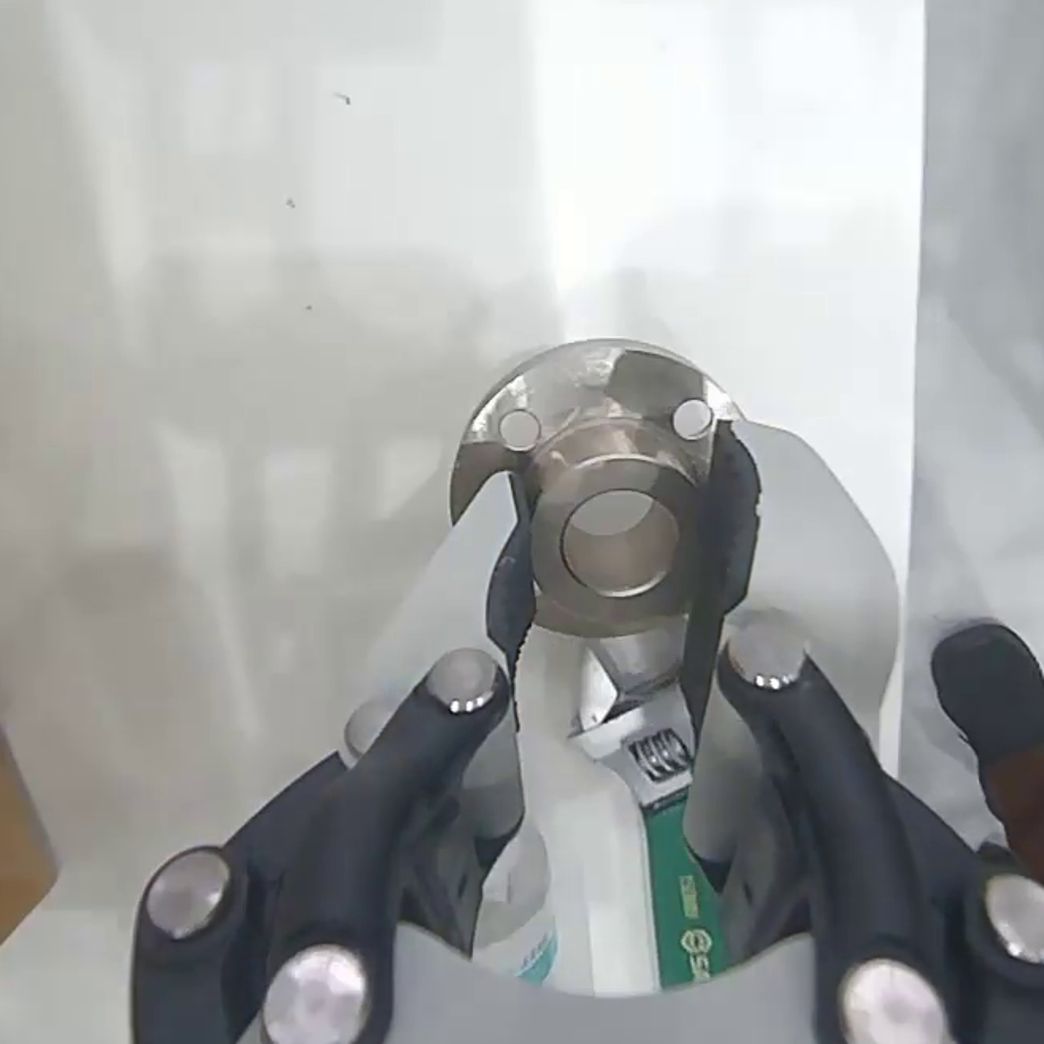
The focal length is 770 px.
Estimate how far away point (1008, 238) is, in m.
0.69
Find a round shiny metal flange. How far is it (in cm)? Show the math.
Position in the image: (605, 430)
Edges: (548, 627), (621, 341)
Size in the image = sqrt((621 - 548)^2 + (627 - 341)^2) = 295 px
Actual size ≈ 5.1 cm
Distance from the camera = focal length * actual size / size in the image = 770 * 5.1 / 295 = 13.3 cm
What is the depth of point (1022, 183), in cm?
67.7
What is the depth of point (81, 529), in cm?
17.7
